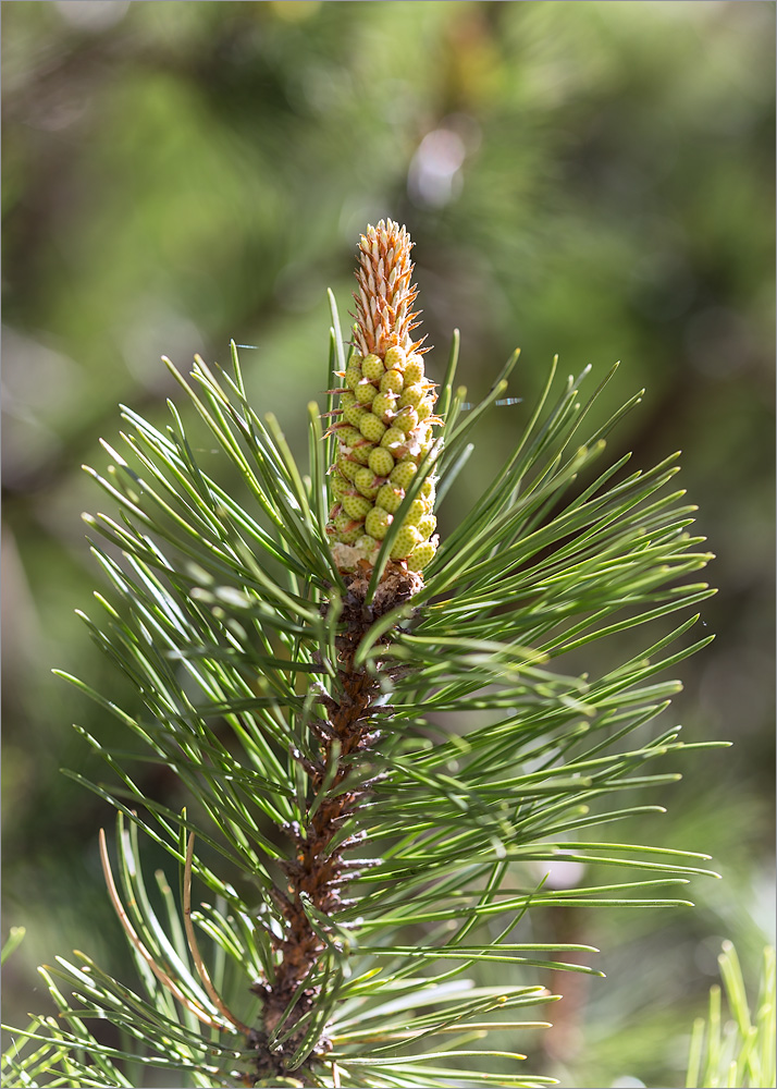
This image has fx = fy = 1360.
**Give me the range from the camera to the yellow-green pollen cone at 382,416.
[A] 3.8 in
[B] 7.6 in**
B

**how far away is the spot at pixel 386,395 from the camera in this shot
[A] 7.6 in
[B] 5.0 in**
A

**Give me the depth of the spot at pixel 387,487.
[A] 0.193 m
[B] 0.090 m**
A

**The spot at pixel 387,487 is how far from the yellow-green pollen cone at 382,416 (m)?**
0.010 m.

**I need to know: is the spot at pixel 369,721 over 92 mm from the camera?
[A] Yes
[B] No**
A

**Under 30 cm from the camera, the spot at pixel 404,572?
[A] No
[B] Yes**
B

